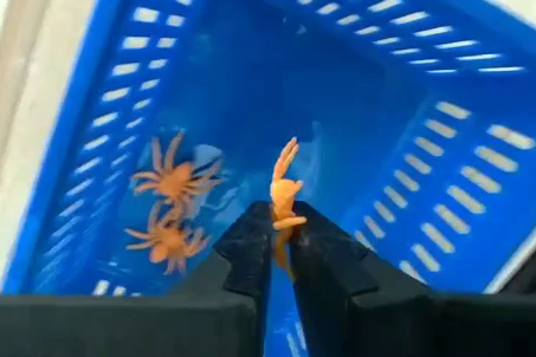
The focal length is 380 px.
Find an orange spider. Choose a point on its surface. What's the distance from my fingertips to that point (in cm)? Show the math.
Where the fingertips would meet: at (282, 221), depth ≈ 11.0 cm
Orange spider: at (175, 244), depth ≈ 15.4 cm
Forward = object depth − fingertip depth = 15.4 − 11.0 = 4.4 cm
Right of the fingertips ≈ -3.9 cm
Down from the fingertips ≈ 1.7 cm
Total distance = √(forward² + right² + down²) = √(4.4² + (-3.9)² + 1.7²) = 6.1 cm
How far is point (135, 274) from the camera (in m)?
0.16
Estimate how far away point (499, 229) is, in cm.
10.1
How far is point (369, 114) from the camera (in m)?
0.14
